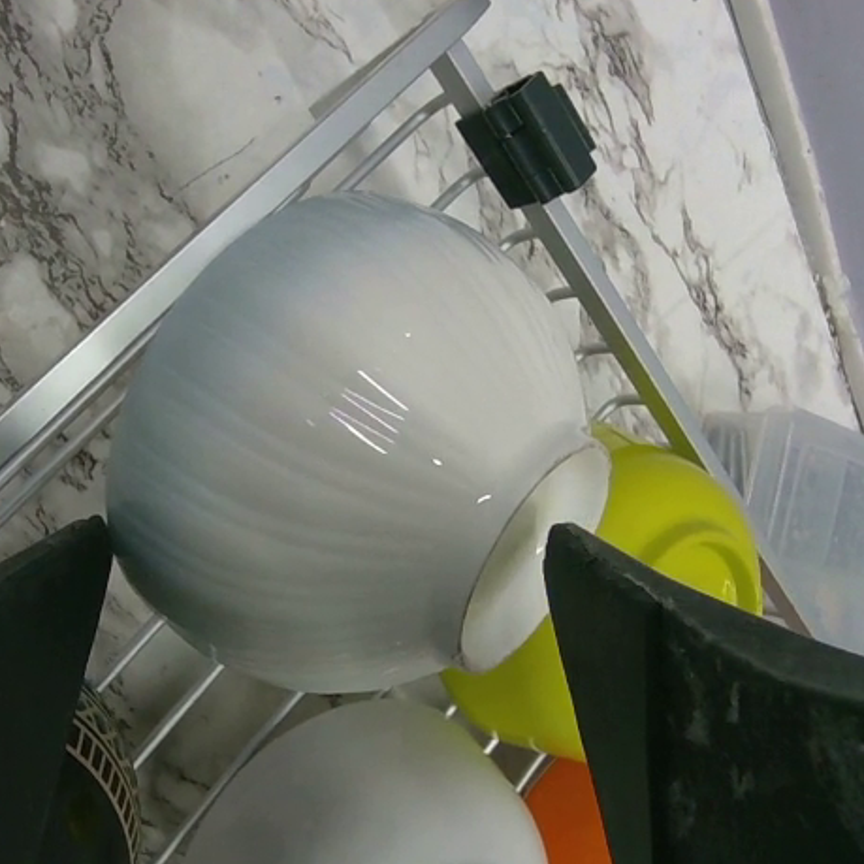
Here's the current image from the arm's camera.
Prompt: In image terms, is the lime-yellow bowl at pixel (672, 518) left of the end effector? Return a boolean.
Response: False

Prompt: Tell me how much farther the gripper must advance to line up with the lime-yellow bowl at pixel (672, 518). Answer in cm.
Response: Measured along the approach axis, the fingertips are short of the lime-yellow bowl at pixel (672, 518) by 3.6 cm.

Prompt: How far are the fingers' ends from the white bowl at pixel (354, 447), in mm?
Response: The Euclidean distance from the gripper fingertips to the white bowl at pixel (354, 447) is 31 mm.

